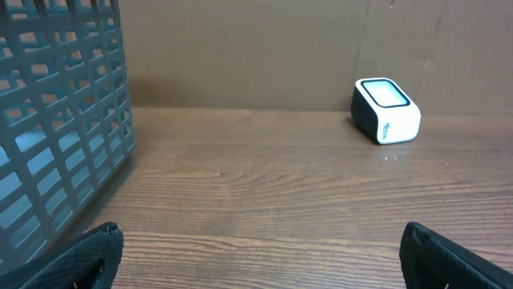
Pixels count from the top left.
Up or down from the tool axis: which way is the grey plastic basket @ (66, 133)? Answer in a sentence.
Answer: In gripper coordinates, pointing straight at the grey plastic basket @ (66, 133) requires the gripper to move down.
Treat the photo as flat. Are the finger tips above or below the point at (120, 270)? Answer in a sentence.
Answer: In the photo, the finger tips are above the point at (120, 270).
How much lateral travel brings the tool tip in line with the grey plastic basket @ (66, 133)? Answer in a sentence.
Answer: Relative to the jaws, the side-to-side position of the grey plastic basket is 7.1 inches left.
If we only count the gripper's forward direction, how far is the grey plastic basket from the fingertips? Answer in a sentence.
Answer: Along the tool axis, the grey plastic basket sits beyond the tool tip by 6.0 inches.
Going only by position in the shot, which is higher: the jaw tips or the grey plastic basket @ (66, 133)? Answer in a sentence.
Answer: The grey plastic basket @ (66, 133) is higher in the shot.
